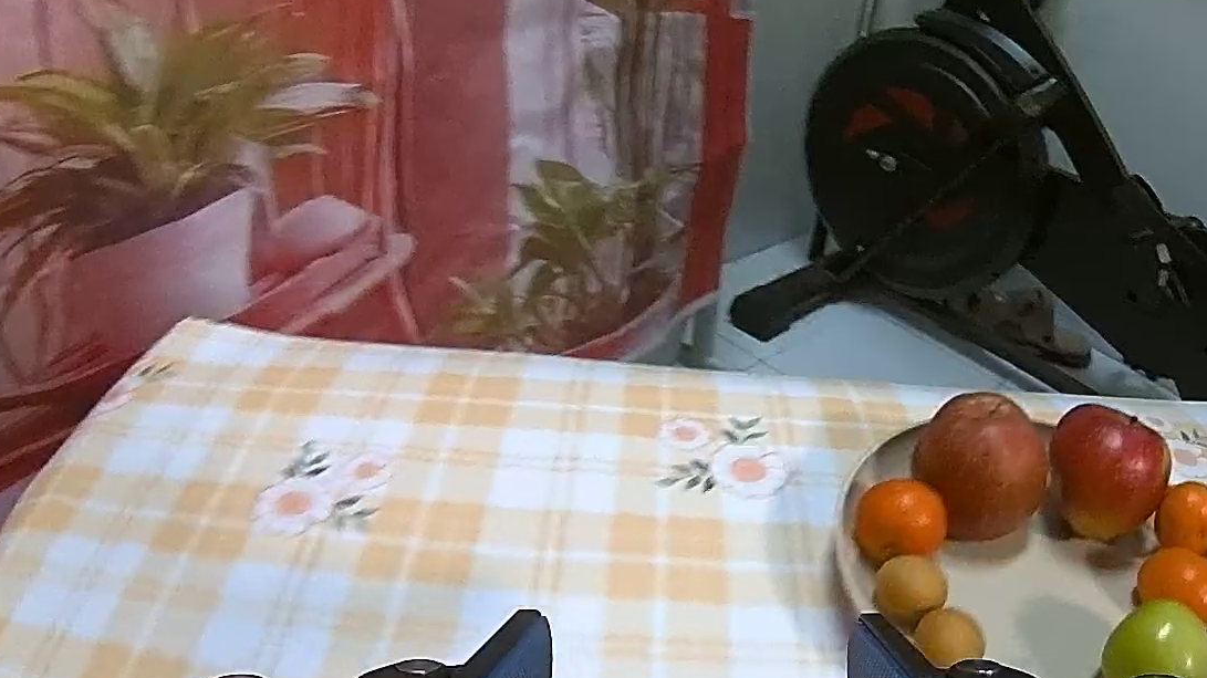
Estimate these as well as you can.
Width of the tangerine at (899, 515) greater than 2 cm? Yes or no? yes
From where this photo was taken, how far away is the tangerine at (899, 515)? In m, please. 0.325 m
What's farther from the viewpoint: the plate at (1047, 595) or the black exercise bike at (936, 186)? the black exercise bike
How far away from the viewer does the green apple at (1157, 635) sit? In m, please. 0.268 m
